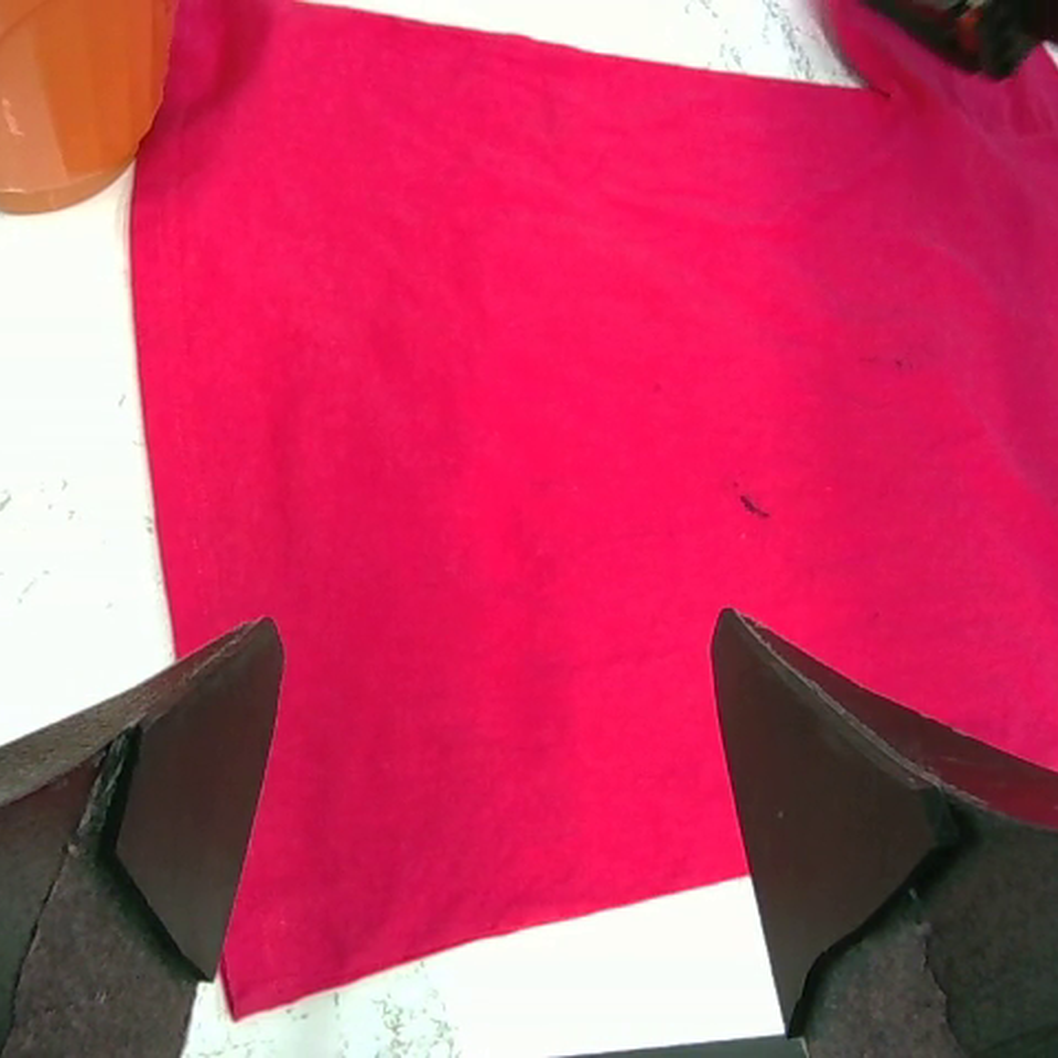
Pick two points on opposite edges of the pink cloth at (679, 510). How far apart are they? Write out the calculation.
Actual size ≈ 43.0 cm
Edge pixels: (631, 63), (719, 878)
Size in the image = √((719 - 631)² + (878 - 63)²) = 820 px
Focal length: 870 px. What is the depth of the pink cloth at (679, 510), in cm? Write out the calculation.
Depth = focal length · actual size / size in the image = 870 · 43.0 / 820 = 45.6 cm
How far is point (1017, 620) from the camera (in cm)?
47.3
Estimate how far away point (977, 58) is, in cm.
48.2
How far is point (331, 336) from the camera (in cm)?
38.6
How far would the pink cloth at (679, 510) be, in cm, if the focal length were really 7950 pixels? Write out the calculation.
Depth = focal length · actual size / size in the image = 7950 · 43.0 / 820 = 416.9 cm
